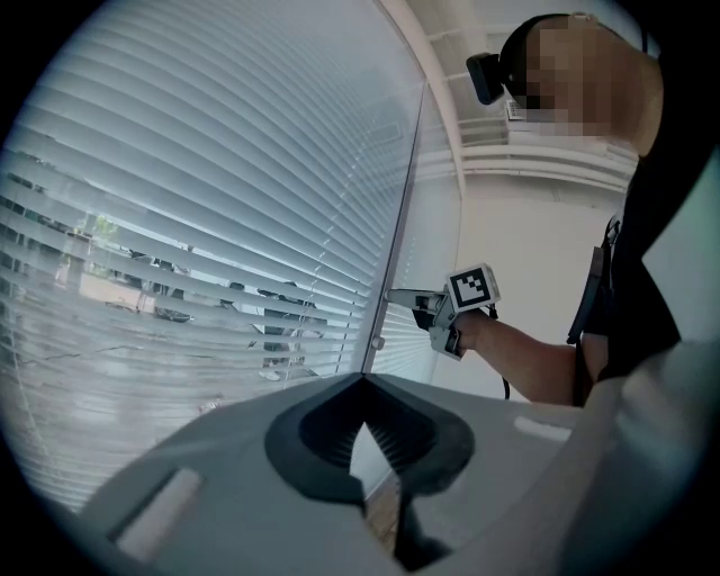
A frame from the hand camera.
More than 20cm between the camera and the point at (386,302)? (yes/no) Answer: Yes.
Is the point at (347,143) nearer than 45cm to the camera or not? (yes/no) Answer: Yes.
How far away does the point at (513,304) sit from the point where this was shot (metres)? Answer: 1.113m.
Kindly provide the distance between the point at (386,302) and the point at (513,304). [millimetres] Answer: 1385mm.
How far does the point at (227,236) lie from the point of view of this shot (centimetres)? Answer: 14.9cm.
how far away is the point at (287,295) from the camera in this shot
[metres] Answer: 0.220m.
